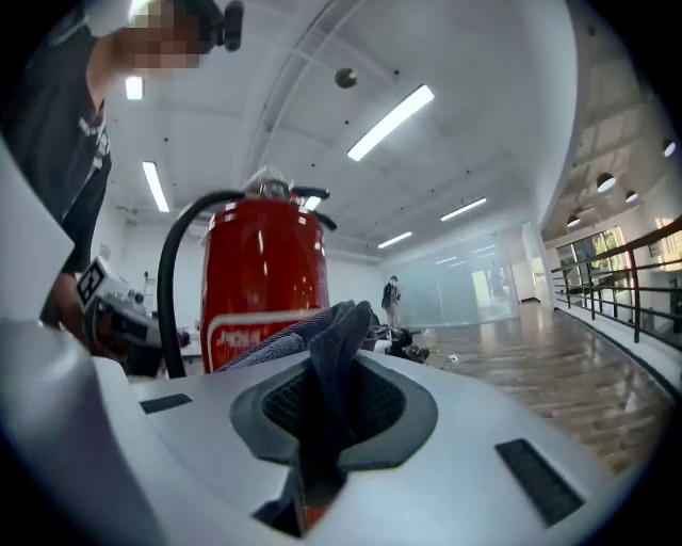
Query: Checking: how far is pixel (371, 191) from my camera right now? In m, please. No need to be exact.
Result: 3.86
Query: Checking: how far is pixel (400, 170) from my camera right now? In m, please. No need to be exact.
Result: 3.17
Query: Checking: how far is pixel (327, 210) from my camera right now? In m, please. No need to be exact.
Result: 4.44
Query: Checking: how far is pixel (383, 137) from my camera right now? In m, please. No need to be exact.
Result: 1.54
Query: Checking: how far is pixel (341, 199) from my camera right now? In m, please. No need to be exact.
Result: 4.07
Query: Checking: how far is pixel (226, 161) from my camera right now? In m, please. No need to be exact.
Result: 2.17
